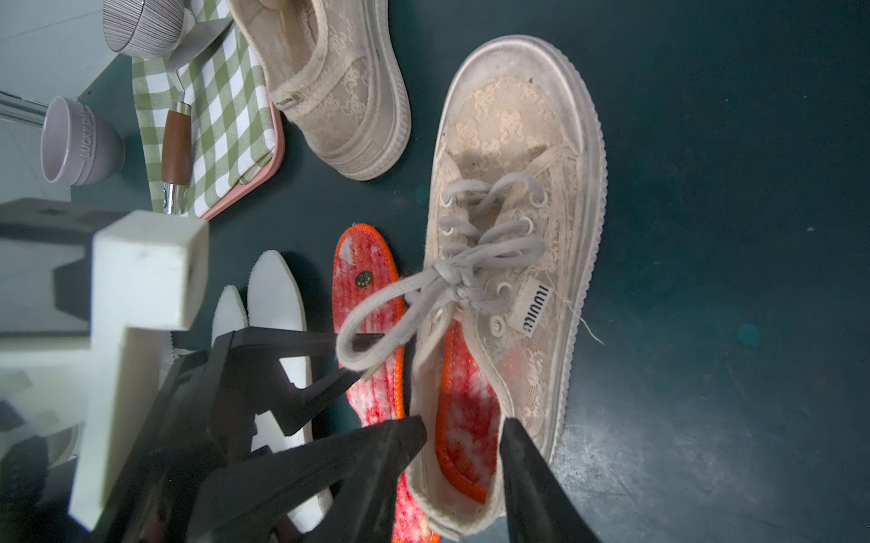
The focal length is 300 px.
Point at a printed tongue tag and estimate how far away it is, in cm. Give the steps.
Pixel: (533, 298)
Opposite edges: (517, 330), (540, 283)
Size in the image = √((540 − 517)² + (330 − 283)²) = 52 px
Actual size ≈ 2.4 cm
Distance from the camera = focal length × actual size / size in the image = 300 × 2.4 / 52 = 13.8 cm
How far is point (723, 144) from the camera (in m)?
0.161
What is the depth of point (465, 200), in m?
0.169
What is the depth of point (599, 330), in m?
0.183
